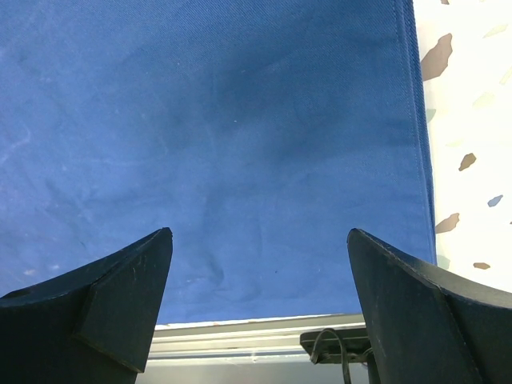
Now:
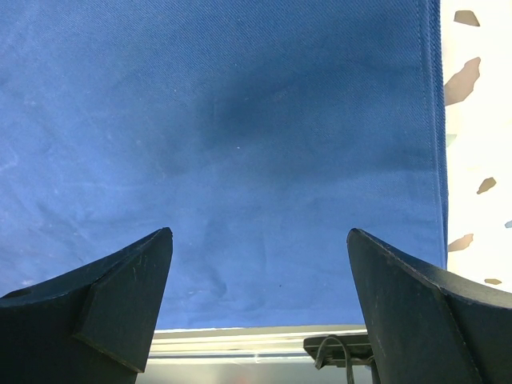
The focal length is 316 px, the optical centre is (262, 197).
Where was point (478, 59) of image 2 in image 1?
[449, 35]
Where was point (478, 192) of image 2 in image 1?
[459, 168]
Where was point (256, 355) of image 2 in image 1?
[253, 354]
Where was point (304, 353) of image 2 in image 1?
[301, 350]
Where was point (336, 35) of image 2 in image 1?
[321, 10]
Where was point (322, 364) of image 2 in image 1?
[318, 358]
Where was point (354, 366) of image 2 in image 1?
[350, 365]
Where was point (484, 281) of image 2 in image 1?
[473, 265]
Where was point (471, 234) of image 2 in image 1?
[457, 214]
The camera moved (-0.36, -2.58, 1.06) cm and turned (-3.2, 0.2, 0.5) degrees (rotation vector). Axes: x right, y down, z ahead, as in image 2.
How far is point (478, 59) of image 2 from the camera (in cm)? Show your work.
Match in image 1: (449, 35)
Lens distortion: small
With the camera's turn undone = (449, 35) rotated by (3.2, -0.2, -0.5) degrees = (452, 11)
Shift in y = 11 - 59 = -48 px
Pixels from centre = 11 - 197 = -186 px
Depth = (focal length * move down - pixels from centre * move ahead) / shift = (316 * (-2.58) - (-186) * 1.06) / (-48) = (-815.28 - (-197.16)) / (-48) = -618.12 / (-48) = 12.9 cm
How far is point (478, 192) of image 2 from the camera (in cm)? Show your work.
Match in image 1: (459, 168)
Lens distortion: small
With the camera's turn undone = (459, 168) rotated by (3.2, -0.2, -0.5) degrees = (458, 148)
Shift in y = 148 - 192 = -44 px
Pixels from centre = 148 - 197 = -49 px
Depth = (focal length * move down - pixels from centre * move ahead) / shift = (316 * (-2.58) - (-49) * 1.06) / (-44) = (-815.28 - (-51.94)) / (-44) = -763.34 / (-44) = 17.3 cm
